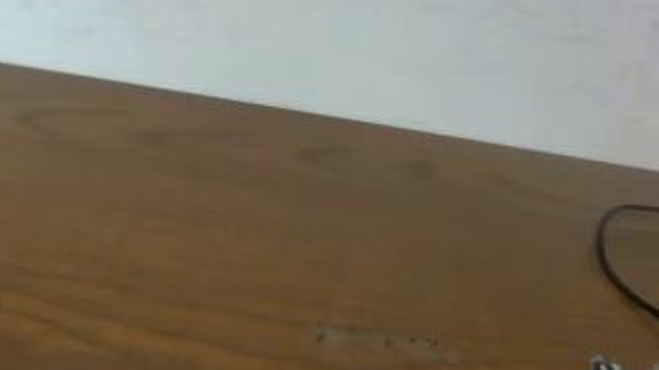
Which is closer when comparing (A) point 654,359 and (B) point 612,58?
(A) point 654,359

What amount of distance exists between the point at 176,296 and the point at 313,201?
15.0cm

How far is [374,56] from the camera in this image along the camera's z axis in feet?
1.93

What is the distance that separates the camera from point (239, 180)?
484 millimetres

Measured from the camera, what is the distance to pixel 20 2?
565 mm

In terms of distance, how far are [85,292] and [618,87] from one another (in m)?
0.49

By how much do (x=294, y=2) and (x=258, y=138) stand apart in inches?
4.90

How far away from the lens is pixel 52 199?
1.364ft

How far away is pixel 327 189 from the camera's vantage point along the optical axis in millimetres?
497

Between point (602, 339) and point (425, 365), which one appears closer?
point (425, 365)

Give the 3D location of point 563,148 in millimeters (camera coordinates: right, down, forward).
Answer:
(217, -33, 634)

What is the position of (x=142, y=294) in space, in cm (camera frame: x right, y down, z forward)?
(-10.7, 6.3, 35.3)

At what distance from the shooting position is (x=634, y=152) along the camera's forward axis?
0.64 metres

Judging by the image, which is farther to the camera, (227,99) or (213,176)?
(227,99)

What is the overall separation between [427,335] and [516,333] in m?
0.06

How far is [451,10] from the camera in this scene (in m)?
0.57

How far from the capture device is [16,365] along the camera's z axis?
29.1cm
